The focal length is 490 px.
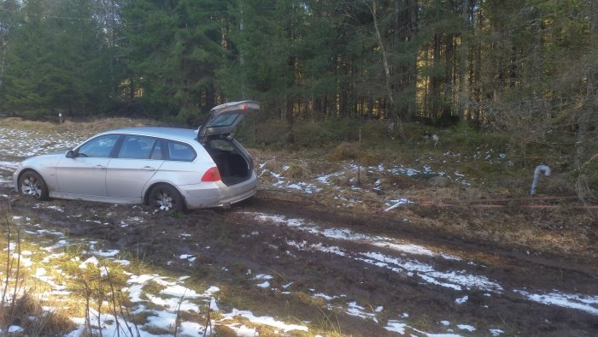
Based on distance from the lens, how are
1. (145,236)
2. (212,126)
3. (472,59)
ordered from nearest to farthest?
(145,236) < (212,126) < (472,59)

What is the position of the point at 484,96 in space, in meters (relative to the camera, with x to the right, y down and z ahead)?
(4.59, -1.78, 12.03)

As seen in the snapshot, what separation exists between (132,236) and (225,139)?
290 centimetres

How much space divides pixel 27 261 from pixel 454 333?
15.8 ft

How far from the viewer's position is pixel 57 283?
5133 millimetres

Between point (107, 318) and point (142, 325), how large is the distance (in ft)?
1.01

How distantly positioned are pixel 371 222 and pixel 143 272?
4044mm

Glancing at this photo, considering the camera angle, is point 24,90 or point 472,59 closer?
point 472,59

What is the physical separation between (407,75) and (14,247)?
596 inches

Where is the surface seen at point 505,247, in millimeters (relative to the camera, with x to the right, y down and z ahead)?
(3078, 1179, 7270)

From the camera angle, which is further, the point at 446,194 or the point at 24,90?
the point at 24,90

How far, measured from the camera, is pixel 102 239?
697 centimetres

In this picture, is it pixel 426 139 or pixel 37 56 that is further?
pixel 37 56

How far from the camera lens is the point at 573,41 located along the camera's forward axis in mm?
9273

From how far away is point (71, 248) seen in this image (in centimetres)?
637

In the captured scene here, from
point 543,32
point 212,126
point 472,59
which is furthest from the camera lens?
point 472,59

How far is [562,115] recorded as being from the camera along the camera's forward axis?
27.0 feet

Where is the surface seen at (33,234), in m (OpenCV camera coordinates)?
(-3.79, 0.95, 6.96)

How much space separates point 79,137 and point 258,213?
16.8m

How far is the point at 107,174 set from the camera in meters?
8.73

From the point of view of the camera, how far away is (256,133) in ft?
64.3

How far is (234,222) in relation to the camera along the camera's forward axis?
26.4 feet

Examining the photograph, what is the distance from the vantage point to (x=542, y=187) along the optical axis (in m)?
10.6
